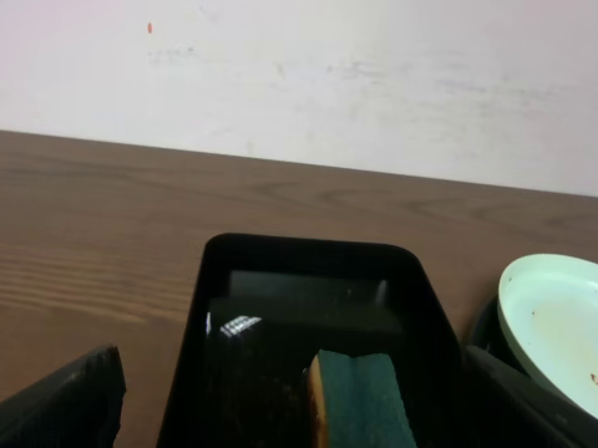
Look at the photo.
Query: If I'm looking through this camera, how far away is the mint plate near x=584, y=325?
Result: 34.1 cm
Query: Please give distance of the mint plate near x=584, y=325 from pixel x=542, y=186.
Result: 33.3 cm
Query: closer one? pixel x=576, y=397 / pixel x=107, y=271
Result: Pixel x=576, y=397
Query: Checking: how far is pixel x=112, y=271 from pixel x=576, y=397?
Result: 37.1 cm
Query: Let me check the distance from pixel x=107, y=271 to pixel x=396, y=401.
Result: 26.1 cm
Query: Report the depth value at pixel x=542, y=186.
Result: 61.4 cm
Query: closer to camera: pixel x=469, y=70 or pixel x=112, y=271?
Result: Pixel x=112, y=271
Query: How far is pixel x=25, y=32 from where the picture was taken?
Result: 49.9 cm
